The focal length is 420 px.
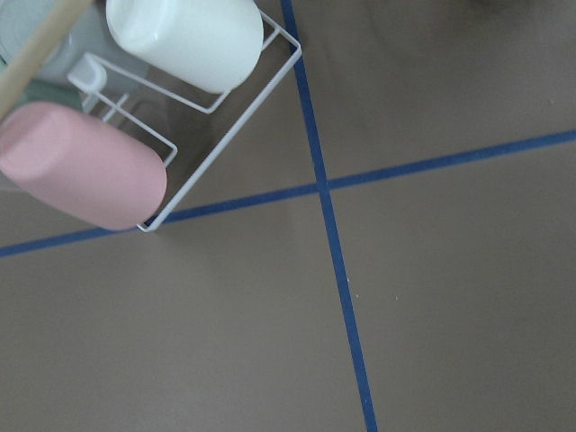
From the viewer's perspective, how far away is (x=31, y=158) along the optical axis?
0.801 ft

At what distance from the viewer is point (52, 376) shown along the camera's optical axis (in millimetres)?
420

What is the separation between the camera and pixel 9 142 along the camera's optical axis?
0.245 metres

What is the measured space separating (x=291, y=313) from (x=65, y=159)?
231 millimetres

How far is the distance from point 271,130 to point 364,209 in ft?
0.368

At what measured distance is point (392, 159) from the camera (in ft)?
1.229

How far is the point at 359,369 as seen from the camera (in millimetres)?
383

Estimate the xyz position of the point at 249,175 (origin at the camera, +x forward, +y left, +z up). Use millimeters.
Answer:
(391, 36, 40)

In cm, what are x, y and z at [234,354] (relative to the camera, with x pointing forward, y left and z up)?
(39.7, 5.1, -12.9)

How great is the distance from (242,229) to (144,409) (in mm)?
203

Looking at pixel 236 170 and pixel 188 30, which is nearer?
pixel 188 30

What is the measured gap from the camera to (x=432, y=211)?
0.372m

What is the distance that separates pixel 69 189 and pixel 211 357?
0.698 ft

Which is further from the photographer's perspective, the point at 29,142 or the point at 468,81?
the point at 468,81

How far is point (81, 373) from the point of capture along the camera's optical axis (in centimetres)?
41.6

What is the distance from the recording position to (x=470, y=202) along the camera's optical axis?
36.7 cm

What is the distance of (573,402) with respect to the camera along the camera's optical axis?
36.2cm

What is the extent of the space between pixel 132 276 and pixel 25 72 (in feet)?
0.721

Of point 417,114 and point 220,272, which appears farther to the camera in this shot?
point 220,272

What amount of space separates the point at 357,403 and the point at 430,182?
0.212 meters

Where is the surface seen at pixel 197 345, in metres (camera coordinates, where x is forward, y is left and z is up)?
(0.401, 0.087, -0.121)
